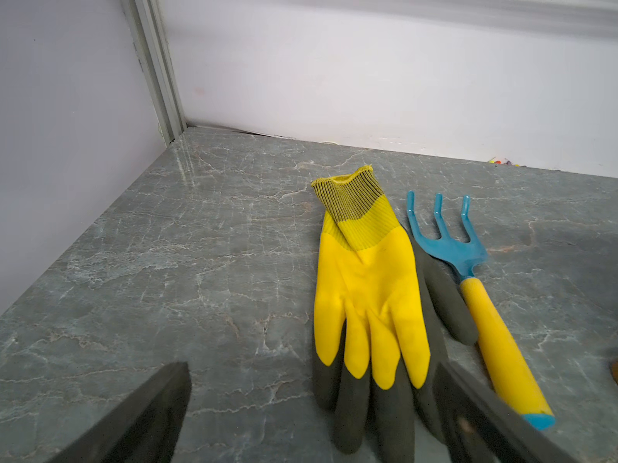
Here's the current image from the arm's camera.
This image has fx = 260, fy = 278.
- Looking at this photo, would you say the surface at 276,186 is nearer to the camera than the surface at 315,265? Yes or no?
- No.
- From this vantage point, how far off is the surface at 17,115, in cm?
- 22.6 cm.
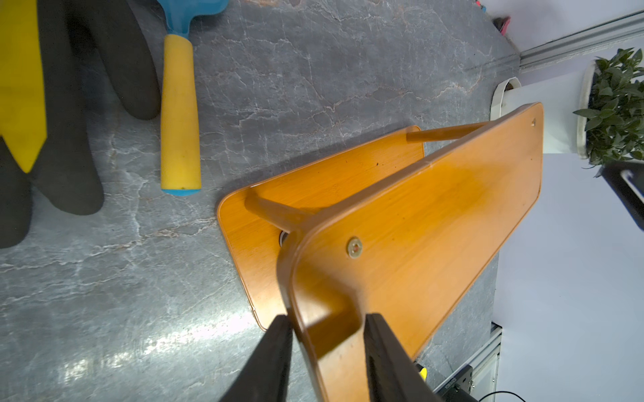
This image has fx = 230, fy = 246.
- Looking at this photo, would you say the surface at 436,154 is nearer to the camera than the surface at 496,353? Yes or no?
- Yes.
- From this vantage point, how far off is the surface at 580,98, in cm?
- 37.3 cm.
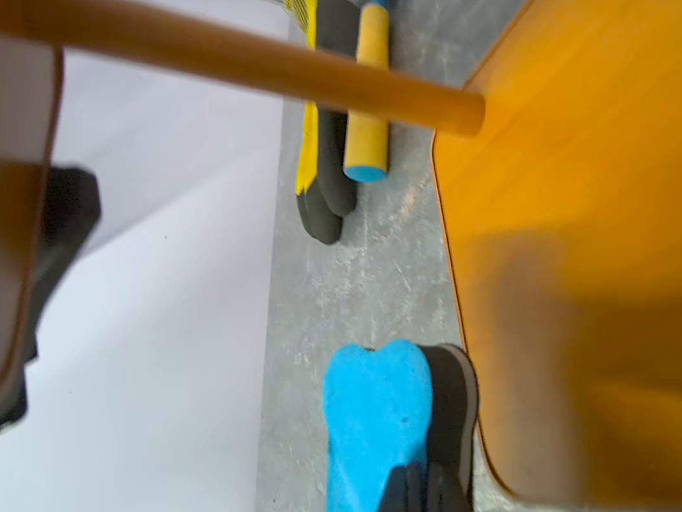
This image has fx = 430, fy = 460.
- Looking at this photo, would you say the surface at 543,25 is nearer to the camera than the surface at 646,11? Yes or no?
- No.
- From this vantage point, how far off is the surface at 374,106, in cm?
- 14.6 cm.
